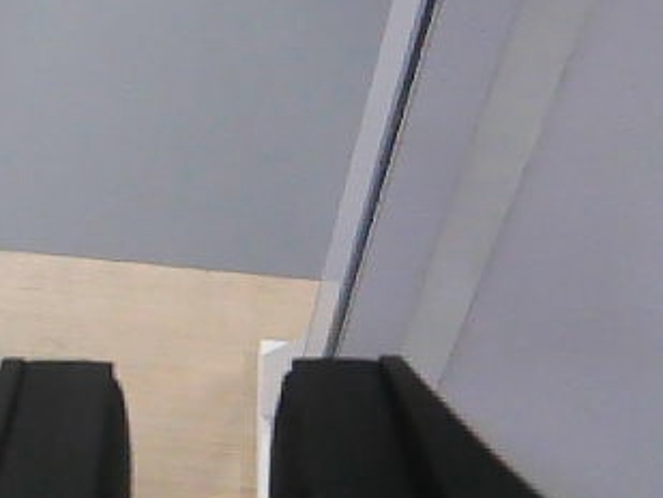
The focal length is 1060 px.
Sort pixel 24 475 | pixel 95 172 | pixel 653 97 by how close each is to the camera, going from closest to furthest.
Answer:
pixel 24 475 < pixel 653 97 < pixel 95 172

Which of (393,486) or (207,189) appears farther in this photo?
(207,189)

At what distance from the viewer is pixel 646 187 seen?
0.517 meters

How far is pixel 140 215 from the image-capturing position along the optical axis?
149.6 cm

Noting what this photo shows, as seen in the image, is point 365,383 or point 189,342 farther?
point 189,342

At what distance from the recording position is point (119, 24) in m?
1.811

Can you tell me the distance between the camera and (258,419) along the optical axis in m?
1.289

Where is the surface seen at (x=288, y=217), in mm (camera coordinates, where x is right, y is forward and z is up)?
(-61, 1545, 45)

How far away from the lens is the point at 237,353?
53.40 inches

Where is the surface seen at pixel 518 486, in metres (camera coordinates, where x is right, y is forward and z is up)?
(0.016, 0.097, -0.020)

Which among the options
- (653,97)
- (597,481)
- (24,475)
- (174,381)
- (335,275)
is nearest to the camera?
(24,475)

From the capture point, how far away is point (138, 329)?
53.25 inches

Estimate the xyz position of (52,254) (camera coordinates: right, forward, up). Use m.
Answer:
(-0.374, 1.413, -0.009)

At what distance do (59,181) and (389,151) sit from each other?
1101 millimetres

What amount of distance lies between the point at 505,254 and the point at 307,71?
4.262ft

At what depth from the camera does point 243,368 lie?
4.405ft

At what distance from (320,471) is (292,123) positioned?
1616 millimetres

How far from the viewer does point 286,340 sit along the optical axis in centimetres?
139.4

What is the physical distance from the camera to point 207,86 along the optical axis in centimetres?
172.9

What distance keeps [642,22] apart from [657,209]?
11.0 cm

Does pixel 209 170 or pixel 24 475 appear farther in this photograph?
pixel 209 170

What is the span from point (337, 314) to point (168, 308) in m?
0.844

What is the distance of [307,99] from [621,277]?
1.223 metres
